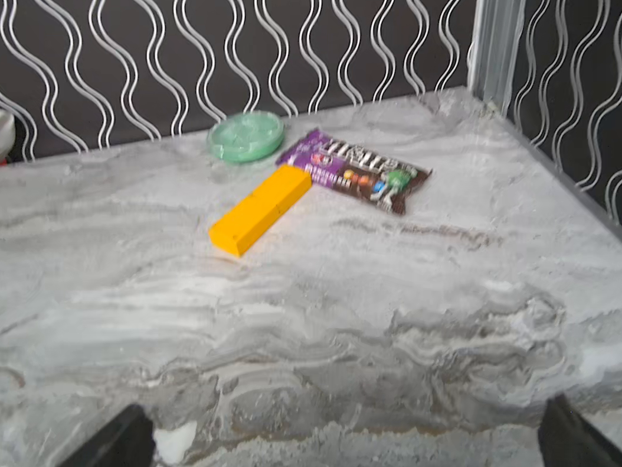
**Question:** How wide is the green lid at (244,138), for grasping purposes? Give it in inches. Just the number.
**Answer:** 2.9

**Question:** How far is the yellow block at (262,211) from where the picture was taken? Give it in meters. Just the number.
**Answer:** 0.304

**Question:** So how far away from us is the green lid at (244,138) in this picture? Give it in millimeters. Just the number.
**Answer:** 380

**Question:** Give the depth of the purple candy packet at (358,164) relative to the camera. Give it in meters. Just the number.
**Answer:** 0.334

